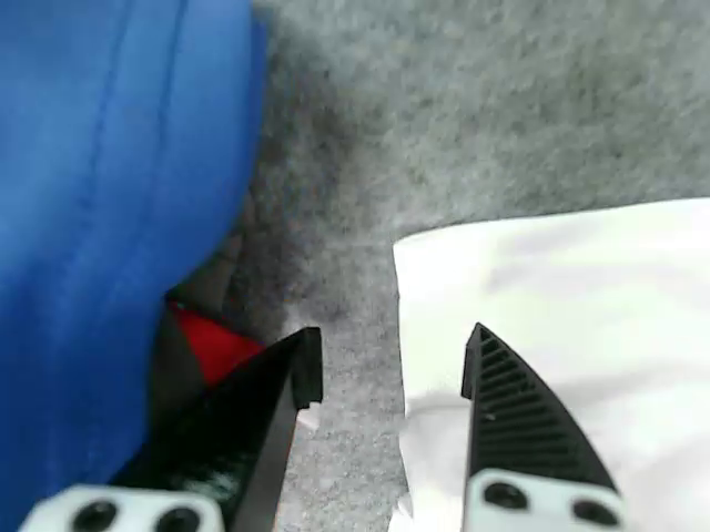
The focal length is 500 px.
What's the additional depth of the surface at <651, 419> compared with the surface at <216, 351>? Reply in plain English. I'd say 3.9 centimeters.
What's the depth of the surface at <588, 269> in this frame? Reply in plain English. 13.4 centimeters or so.
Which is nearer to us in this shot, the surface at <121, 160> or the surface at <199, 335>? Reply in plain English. The surface at <121, 160>, by the look of it.
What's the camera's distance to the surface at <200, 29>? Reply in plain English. It's 7.5 centimeters away.
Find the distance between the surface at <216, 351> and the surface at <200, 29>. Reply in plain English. Around 7.0 centimeters, point to point.
